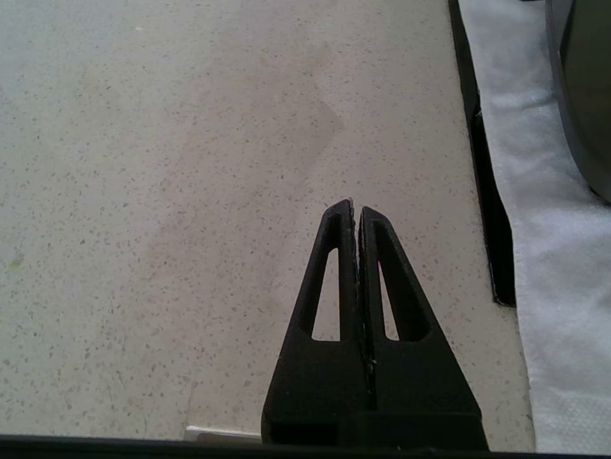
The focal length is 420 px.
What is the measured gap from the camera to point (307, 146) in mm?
391

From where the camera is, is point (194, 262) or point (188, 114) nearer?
point (194, 262)

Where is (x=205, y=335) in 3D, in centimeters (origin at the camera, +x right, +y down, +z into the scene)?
(-7.4, 7.9, 30.8)

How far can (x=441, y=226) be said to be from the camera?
0.343 m

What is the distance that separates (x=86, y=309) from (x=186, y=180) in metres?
0.136

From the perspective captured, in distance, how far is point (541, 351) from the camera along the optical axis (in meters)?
0.291

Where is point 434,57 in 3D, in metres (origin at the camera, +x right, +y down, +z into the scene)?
(0.141, -0.188, 0.451)

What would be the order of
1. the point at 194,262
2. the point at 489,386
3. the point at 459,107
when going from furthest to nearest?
the point at 459,107
the point at 194,262
the point at 489,386

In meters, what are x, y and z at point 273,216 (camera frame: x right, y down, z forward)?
(-0.027, -0.011, 0.354)

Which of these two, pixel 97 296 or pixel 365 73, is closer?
pixel 97 296

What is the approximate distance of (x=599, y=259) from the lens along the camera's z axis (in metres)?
0.314

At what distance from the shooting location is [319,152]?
0.387 metres

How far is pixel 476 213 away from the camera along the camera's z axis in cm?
34.8

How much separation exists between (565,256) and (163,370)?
0.316 meters

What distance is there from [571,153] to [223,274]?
1.032ft

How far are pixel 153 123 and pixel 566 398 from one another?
1.378ft

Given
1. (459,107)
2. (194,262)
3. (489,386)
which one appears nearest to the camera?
(489,386)

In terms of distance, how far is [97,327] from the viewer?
1.031 ft

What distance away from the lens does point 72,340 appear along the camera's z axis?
12.23 inches

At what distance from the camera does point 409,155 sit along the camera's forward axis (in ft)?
1.253

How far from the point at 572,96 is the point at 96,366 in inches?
16.49

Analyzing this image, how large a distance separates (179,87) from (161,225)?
0.559 feet

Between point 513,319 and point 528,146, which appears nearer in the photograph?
point 513,319
